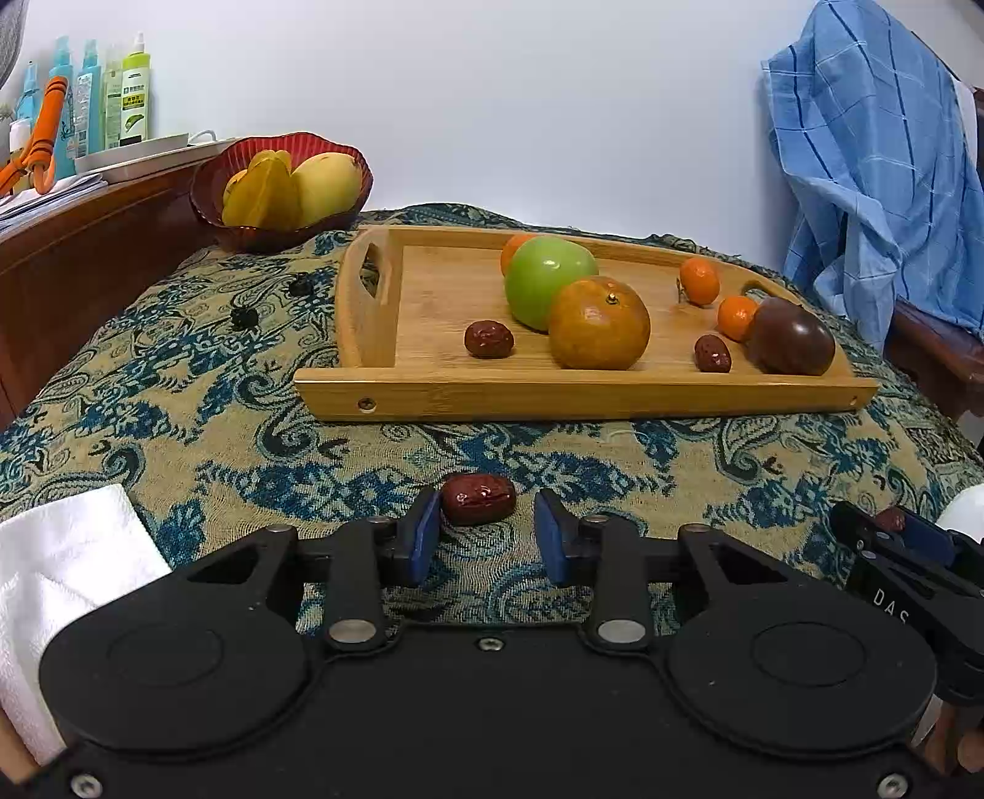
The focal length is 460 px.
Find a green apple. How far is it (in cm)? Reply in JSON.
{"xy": [545, 265], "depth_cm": 26.3}
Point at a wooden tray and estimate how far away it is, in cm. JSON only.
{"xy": [401, 342], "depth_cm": 26.0}
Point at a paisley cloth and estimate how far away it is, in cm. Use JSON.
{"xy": [176, 406], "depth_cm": 20.7}
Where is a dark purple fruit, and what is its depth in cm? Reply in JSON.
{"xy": [787, 339], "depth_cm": 25.2}
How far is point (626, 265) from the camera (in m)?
0.436
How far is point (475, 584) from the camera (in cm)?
15.4
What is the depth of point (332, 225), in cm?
45.1
